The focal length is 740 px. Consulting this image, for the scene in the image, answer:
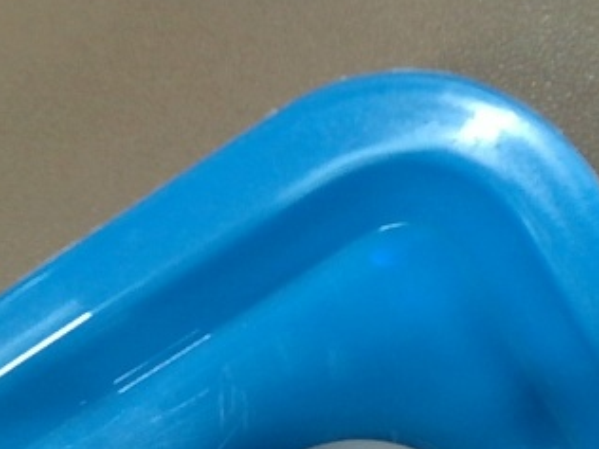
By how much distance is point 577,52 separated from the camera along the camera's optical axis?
0.148 meters

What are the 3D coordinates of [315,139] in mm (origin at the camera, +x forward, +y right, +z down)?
(122, 3, -14)

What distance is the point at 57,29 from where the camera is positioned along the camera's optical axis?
165 mm

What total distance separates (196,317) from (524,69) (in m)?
0.083

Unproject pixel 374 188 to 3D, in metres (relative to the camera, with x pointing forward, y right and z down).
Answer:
(0.130, 0.013, -0.006)

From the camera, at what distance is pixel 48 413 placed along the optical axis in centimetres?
15.0

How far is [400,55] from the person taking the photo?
15.4cm

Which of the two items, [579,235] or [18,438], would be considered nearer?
[579,235]

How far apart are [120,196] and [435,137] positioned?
74 millimetres

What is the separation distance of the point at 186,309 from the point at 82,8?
7.0 centimetres

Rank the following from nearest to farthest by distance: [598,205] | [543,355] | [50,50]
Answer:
1. [598,205]
2. [543,355]
3. [50,50]

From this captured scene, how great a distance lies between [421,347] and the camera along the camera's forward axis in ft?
0.488

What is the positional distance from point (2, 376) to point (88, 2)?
8.1cm

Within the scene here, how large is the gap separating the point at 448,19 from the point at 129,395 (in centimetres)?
10.2

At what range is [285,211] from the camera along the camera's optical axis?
4.92 inches

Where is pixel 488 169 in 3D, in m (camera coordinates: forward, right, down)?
(0.120, 0.031, -0.009)

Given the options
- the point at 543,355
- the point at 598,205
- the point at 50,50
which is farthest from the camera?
the point at 50,50

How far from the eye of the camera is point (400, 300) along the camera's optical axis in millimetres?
149

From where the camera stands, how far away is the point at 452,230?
143 millimetres

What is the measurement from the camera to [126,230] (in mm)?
124

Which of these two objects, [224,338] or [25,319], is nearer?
[25,319]

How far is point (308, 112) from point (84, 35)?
0.066m

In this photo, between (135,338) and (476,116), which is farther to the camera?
(135,338)
